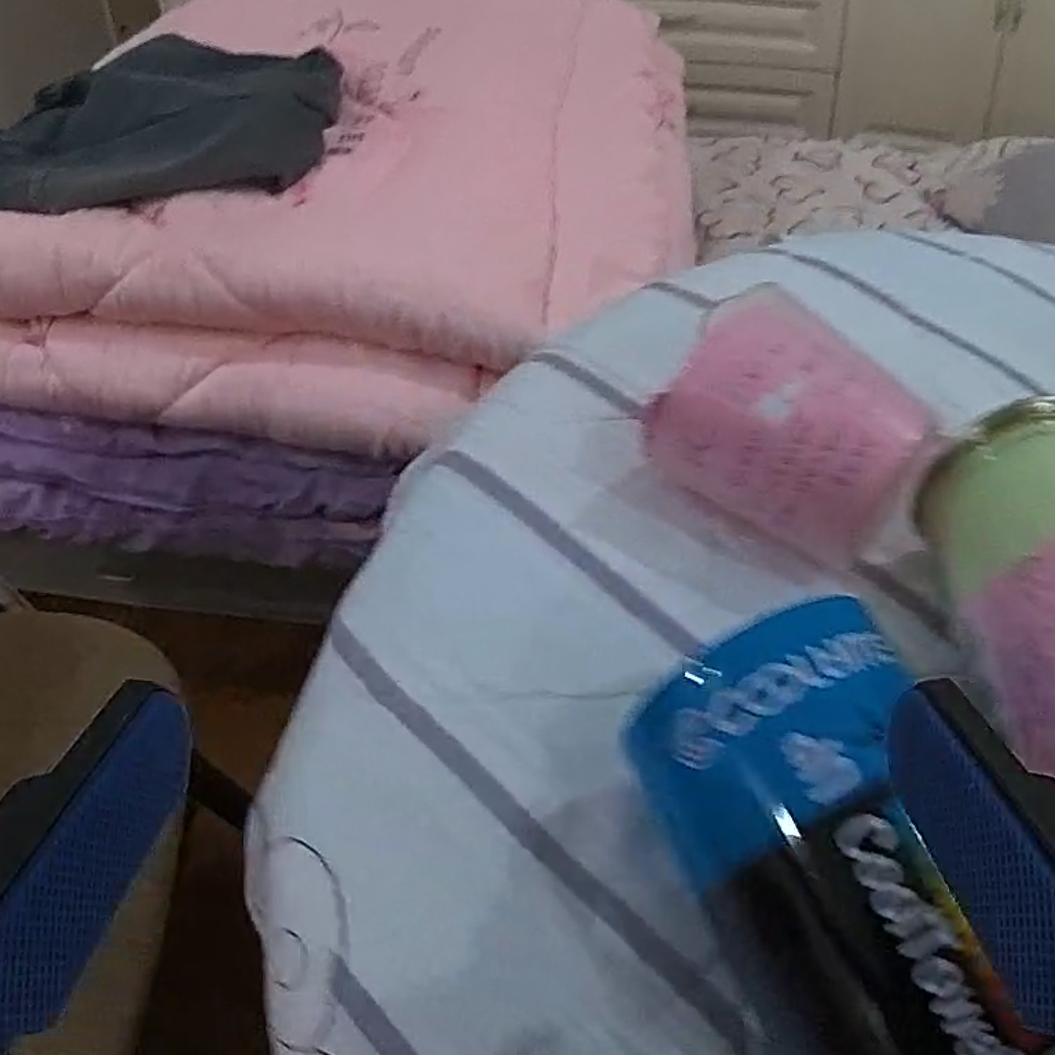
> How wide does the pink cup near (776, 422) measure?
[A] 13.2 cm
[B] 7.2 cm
[B]
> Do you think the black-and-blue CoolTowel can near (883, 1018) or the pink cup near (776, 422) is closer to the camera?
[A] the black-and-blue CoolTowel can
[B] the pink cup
[A]
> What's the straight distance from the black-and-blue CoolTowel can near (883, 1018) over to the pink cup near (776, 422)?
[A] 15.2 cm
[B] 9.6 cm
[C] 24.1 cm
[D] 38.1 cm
[A]
